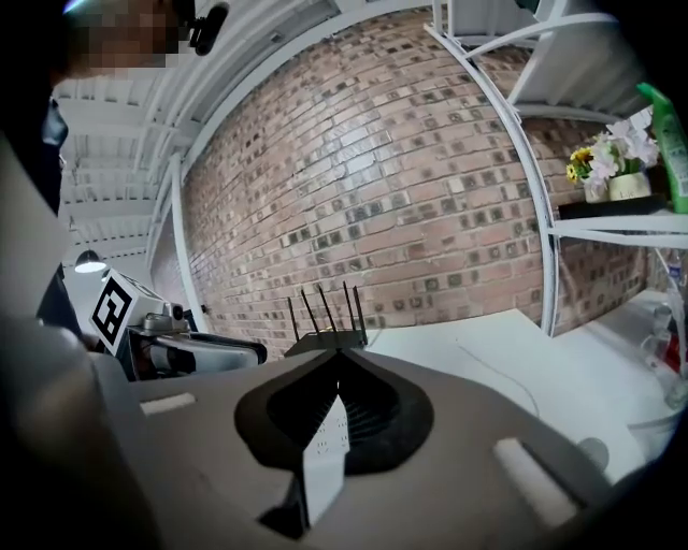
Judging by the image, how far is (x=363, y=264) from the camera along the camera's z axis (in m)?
0.597

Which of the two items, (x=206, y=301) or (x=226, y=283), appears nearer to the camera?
(x=226, y=283)

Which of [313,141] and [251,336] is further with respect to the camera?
[251,336]

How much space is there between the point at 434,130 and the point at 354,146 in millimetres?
293

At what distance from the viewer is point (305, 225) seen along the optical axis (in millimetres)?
665

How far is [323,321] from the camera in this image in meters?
0.721

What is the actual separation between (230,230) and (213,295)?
0.674 metres

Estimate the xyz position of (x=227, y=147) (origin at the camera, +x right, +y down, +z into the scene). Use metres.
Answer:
(-0.784, -0.835, 0.803)

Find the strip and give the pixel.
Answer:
[321, 429]

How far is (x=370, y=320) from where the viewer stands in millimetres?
625

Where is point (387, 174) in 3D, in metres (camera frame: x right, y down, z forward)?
(0.153, -0.329, 0.499)

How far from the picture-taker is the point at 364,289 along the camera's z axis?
612 mm

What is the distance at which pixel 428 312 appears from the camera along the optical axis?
0.527 meters

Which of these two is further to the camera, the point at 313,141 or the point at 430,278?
the point at 313,141

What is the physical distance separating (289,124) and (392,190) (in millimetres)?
611

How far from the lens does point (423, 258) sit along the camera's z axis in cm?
50.7

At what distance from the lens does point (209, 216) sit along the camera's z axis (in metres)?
1.002

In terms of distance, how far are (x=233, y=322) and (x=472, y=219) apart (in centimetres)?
152.1
